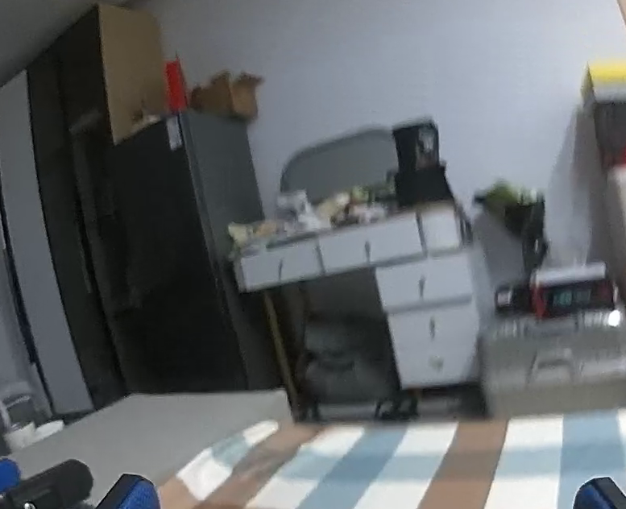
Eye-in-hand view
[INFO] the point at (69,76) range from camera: 2.53m
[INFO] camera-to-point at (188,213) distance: 2.11m
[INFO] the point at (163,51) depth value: 2.74m
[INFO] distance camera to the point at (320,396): 2.02m
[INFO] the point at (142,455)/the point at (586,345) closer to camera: The point at (142,455)
